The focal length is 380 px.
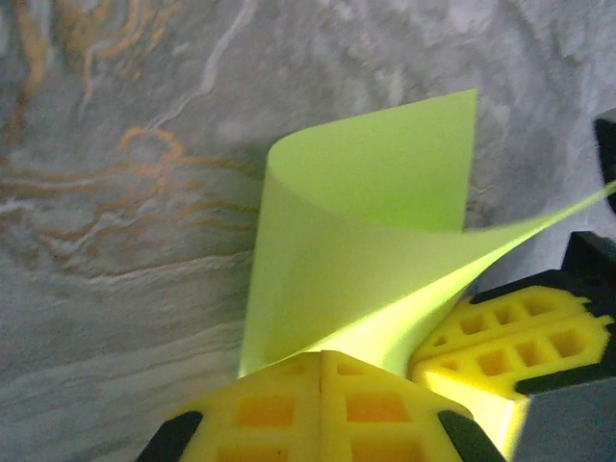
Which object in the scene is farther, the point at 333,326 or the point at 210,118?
the point at 333,326

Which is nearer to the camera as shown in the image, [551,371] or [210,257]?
[210,257]

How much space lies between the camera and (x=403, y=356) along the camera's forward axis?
134mm

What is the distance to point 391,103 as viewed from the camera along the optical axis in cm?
9.3

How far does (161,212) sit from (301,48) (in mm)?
41

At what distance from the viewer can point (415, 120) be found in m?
0.100

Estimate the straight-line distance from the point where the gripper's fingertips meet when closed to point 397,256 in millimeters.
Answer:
40

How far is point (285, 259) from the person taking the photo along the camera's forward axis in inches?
3.24

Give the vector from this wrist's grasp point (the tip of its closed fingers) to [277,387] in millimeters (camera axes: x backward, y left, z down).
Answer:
(20, 8, -5)

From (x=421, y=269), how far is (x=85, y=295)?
0.312ft

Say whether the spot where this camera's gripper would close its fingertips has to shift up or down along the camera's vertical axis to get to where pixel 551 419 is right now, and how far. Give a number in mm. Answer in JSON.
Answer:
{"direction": "down", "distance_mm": 22}

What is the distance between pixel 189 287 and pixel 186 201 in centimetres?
1.7

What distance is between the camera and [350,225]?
8.9 cm

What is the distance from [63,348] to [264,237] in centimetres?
4.0

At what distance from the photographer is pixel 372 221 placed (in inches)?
3.84

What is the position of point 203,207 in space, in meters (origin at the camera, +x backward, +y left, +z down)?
(-0.069, 0.020, -0.004)

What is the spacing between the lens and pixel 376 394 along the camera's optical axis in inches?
2.79

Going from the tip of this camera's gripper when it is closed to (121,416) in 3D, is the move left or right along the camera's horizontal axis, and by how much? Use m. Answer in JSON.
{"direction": "left", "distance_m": 0.038}

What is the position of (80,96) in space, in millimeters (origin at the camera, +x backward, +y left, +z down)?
(-52, 32, -19)

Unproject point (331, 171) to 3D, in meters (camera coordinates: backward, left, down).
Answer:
(-0.085, -0.004, -0.013)

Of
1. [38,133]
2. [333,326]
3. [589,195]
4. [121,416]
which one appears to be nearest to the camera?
[38,133]

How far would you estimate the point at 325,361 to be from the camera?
8.2cm

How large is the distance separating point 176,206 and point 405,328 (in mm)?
91

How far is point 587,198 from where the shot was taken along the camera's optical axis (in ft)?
0.769

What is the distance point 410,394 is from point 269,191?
0.047 m

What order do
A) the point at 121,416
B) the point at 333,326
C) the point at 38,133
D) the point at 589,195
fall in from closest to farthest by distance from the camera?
the point at 38,133
the point at 121,416
the point at 333,326
the point at 589,195

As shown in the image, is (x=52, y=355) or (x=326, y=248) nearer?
(x=52, y=355)
